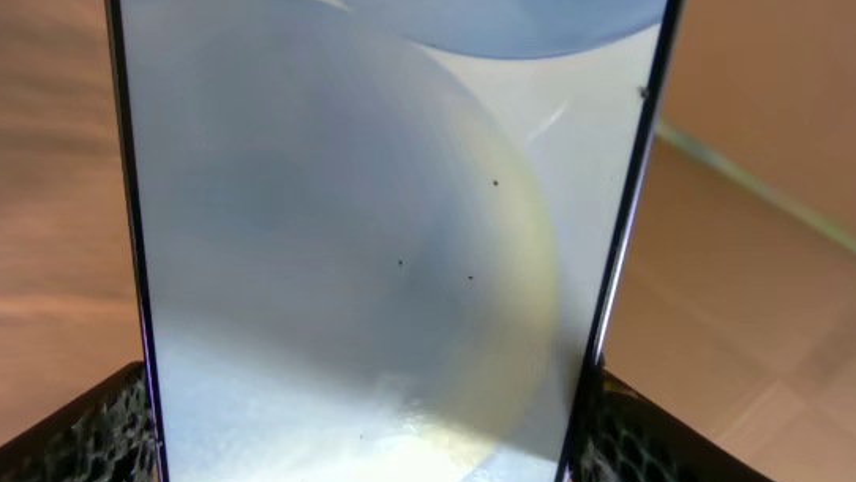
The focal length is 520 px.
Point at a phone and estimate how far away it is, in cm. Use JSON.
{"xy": [389, 78], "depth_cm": 7.2}
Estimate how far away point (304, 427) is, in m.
0.090
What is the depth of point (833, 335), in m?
0.751
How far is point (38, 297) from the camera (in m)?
0.209
